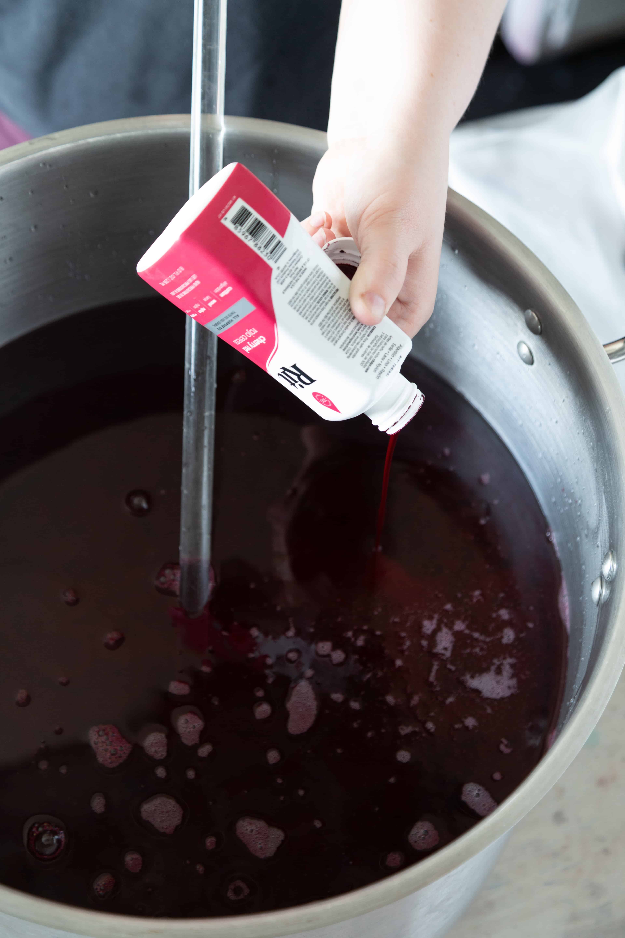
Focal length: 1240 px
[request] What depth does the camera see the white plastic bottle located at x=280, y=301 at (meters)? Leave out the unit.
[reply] 0.593
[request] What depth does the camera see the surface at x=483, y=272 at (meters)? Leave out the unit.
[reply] 0.825
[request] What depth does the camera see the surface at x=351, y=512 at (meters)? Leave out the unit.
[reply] 0.852
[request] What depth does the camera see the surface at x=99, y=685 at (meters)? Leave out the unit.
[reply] 0.758
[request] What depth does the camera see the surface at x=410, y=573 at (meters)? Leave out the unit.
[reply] 0.825
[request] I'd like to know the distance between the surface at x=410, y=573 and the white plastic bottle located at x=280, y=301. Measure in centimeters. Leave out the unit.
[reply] 28.7
